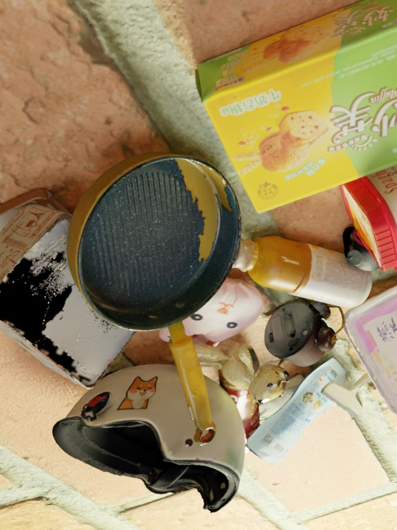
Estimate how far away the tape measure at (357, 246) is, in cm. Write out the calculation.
Endpoints: (345, 228), (373, 271)
True span ≈ 6.4 cm
Span in pixels = √((373 − 345)² + (271 − 228)²) = 51 px
Focal length ≈ 670 px
Distance from the camera = focal length × true span / span in pixels = 670 × 6.4 / 51 = 84.1 cm
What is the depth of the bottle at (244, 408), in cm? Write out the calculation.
Endpoints: (220, 371), (251, 435)
True span ≈ 10.9 cm
Span in pixels = √((251 − 220)² + (435 − 371)²) = 71 px
Distance from the camera = focal length × true span / span in pixels = 670 × 10.9 / 71 = 102.9 cm
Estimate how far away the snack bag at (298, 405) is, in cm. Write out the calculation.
Endpoints: (341, 365), (257, 456)
True span ≈ 19.5 cm
Span in pixels = √((341 − 257)² + (456 − 365)²) = 124 px
Distance from the camera = focal length × true span / span in pixels = 670 × 19.5 / 124 = 105.4 cm
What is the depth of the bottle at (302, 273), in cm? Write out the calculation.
Endpoints: (238, 250), (371, 288)
True span ≈ 17.5 cm
Span in pixels = √((371 − 238)² + (288 − 250)²) = 138 px
Distance from the camera = focal length × true span / span in pixels = 670 × 17.5 / 138 = 85.0 cm
